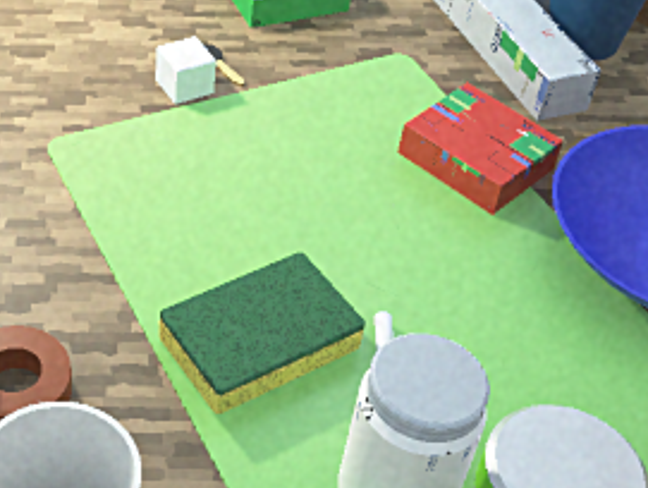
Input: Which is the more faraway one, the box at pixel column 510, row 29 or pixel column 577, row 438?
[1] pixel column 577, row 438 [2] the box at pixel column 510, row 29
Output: 2
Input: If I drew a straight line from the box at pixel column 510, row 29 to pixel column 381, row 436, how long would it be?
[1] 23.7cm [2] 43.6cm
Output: 2
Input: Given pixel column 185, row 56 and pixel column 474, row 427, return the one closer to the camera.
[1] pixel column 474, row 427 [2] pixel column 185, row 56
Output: 1
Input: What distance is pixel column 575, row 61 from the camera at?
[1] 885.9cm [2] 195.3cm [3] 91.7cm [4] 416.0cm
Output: 3
